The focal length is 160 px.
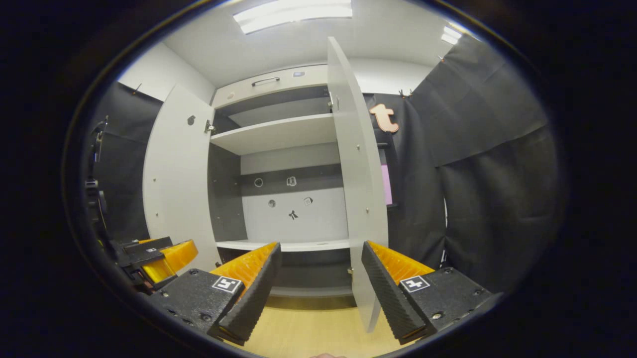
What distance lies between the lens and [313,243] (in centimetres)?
52.0

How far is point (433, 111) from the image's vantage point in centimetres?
73.3

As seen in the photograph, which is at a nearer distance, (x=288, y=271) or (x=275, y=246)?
(x=275, y=246)

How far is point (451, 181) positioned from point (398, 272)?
97.0 cm

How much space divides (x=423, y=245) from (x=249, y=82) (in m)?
1.383

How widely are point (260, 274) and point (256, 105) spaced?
0.638 m

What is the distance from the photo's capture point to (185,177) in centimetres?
33.7

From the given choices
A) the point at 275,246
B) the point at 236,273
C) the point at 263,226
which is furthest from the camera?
the point at 263,226

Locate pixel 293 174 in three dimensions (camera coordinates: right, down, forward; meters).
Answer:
(-0.111, -0.043, 0.691)

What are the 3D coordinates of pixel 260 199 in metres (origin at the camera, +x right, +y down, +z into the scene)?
(-0.266, 0.086, 0.686)

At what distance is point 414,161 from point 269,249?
3.304ft

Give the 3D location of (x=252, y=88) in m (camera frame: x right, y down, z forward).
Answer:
(-0.254, -0.404, 0.461)

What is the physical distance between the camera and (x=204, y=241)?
36.7cm

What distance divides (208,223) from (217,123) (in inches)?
16.69

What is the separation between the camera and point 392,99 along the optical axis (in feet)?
3.187

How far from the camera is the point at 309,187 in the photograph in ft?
2.239

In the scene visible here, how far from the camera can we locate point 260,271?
0.094 meters

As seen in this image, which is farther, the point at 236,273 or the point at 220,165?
the point at 220,165

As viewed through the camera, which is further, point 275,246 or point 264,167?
point 264,167

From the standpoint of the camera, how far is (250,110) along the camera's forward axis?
544mm

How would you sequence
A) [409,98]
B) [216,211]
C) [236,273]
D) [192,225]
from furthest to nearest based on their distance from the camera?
[409,98] → [216,211] → [192,225] → [236,273]

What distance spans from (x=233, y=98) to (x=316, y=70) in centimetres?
34.0

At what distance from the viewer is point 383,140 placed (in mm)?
917
